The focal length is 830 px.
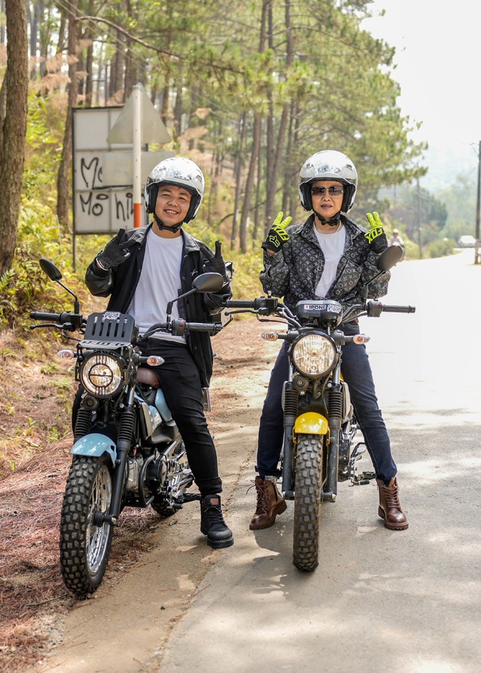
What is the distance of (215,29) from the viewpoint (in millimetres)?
37688

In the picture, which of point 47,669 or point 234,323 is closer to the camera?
point 47,669

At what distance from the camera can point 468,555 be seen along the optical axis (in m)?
4.52

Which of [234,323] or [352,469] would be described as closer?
[352,469]

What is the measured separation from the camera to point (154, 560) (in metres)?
4.62

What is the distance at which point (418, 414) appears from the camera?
8.23m

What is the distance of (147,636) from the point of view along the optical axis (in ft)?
12.0

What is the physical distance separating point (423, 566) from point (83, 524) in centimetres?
181

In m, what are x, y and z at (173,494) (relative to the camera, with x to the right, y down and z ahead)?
(-0.39, 0.92, 4.82)

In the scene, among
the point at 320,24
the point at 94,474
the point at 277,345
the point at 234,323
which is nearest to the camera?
the point at 94,474

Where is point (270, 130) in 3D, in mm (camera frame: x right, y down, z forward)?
(1344, -9408, 37719)

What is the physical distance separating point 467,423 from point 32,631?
16.7 ft

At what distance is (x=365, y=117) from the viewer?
4203cm

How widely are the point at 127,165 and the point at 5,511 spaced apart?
566cm

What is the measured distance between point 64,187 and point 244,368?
998 cm

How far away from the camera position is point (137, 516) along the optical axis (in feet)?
17.7

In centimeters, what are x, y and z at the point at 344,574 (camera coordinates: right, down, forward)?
(54, 124, 432)

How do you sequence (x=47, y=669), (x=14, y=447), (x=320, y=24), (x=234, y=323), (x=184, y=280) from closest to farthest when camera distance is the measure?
(x=47, y=669) < (x=184, y=280) < (x=14, y=447) < (x=234, y=323) < (x=320, y=24)

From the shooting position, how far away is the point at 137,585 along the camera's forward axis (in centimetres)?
426

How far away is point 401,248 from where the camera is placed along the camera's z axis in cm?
470

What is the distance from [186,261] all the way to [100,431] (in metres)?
1.19

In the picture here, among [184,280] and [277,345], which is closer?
[184,280]

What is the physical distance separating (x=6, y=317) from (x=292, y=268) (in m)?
6.47
